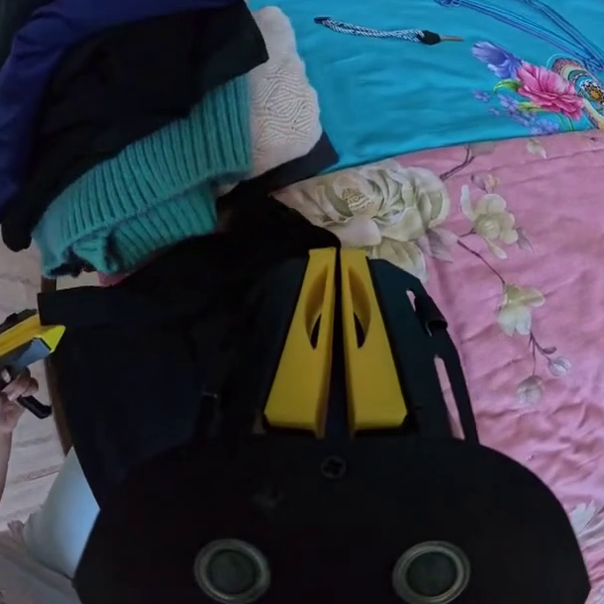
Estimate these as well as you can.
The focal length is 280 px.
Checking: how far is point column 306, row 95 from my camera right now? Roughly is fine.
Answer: 19 cm
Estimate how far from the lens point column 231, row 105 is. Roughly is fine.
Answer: 15 cm
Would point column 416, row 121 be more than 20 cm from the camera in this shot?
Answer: yes
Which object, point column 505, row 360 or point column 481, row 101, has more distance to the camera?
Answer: point column 481, row 101
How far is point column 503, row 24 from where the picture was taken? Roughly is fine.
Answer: 26 cm
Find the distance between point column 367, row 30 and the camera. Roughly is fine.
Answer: 30 cm
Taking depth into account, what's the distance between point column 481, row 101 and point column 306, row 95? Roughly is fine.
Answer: 28 cm
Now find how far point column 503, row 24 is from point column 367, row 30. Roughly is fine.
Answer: 30 cm
